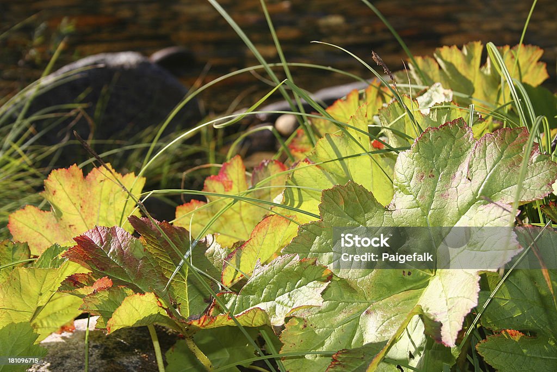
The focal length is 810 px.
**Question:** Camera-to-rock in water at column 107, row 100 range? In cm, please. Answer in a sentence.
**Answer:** It's 221 centimetres away.

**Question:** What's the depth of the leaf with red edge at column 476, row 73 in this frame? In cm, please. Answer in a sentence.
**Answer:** I'd say 106 centimetres.

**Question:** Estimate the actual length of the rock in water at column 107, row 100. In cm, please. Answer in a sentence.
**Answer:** It measures roughly 50 centimetres.

